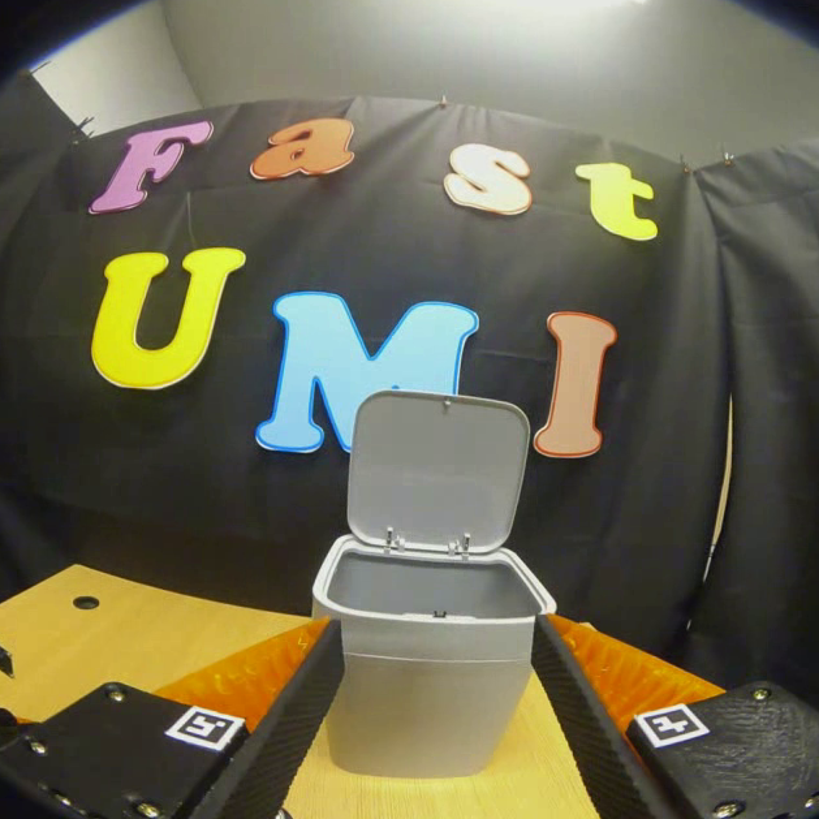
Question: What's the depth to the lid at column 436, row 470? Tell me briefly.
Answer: About 435 mm from the camera.

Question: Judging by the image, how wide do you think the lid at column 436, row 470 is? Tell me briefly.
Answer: Looks like 184 mm.

